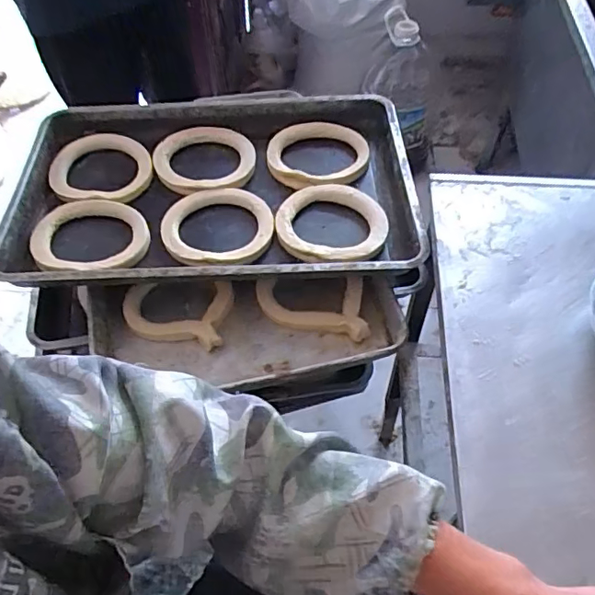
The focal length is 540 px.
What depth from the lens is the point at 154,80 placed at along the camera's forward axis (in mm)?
1406

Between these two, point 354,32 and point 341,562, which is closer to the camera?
point 341,562

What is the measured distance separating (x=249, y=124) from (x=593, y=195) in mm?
593

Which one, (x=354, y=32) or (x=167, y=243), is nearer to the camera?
(x=167, y=243)

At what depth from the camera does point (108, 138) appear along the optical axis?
3.323 ft

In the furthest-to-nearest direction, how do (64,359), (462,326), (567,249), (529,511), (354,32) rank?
1. (354,32)
2. (567,249)
3. (462,326)
4. (529,511)
5. (64,359)

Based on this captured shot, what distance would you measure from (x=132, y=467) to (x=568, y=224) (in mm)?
661

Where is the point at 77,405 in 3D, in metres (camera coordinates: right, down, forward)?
(-0.124, 0.061, 0.299)

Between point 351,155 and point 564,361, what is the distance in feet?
1.789

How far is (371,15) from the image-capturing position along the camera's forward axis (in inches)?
102.29

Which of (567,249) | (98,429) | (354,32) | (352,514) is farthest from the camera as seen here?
(354,32)

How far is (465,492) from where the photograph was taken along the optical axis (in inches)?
19.54

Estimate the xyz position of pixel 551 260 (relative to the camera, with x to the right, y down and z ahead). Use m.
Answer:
(0.321, -0.046, 0.686)

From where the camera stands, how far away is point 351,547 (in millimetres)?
369

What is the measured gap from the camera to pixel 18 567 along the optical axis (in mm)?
271

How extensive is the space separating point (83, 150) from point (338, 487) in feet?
2.791

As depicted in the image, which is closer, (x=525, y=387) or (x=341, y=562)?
(x=341, y=562)

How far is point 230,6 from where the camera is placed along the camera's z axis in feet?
8.521

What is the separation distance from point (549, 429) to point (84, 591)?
0.437m

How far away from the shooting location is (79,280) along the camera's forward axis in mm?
722

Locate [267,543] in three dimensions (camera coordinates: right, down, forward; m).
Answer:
(-0.021, 0.166, 0.357)

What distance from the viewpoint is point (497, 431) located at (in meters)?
0.529

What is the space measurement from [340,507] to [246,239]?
0.519 m
